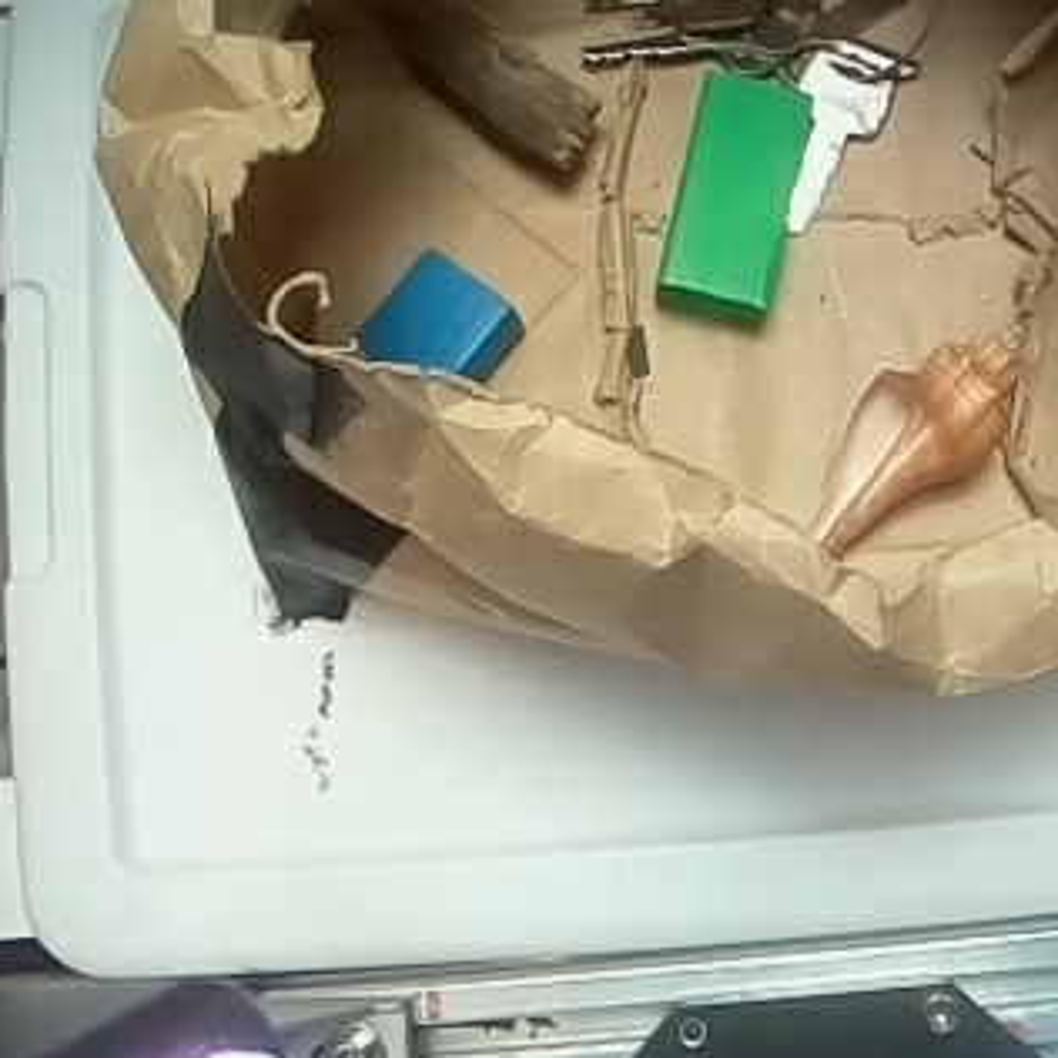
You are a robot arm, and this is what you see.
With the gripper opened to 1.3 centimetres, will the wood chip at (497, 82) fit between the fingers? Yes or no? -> No.
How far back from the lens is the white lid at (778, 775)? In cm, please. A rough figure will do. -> Approximately 29 centimetres.
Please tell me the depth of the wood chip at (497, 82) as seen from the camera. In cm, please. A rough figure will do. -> Approximately 29 centimetres.
